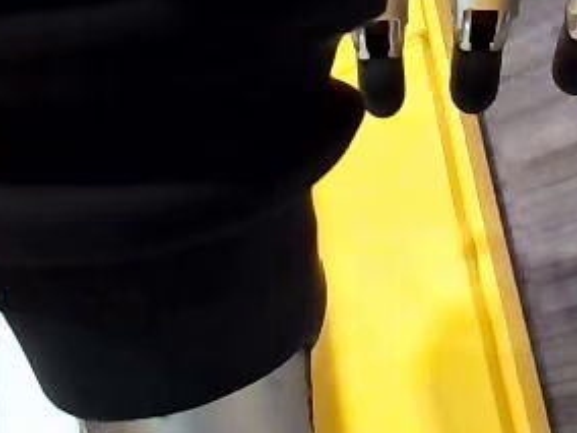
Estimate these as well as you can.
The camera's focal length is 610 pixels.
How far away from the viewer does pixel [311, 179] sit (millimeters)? The depth is 63 mm.
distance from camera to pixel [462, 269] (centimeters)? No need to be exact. It's 43 cm away.
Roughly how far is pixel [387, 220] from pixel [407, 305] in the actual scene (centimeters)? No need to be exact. About 7 cm apart.
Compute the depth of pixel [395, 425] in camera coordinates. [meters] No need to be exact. It's 0.44 m away.
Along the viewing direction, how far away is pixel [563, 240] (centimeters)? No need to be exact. It's roughly 60 cm from the lens.
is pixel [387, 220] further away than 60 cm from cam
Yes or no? no
